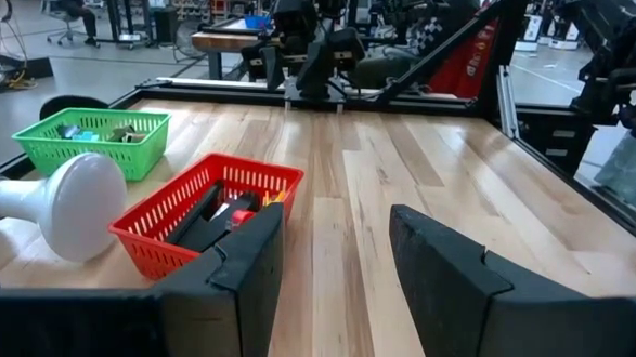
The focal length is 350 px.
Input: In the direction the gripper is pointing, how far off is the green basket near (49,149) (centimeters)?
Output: 29.8
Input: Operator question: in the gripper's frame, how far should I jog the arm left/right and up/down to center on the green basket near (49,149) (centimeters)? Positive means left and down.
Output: (+32.0, +6.9)
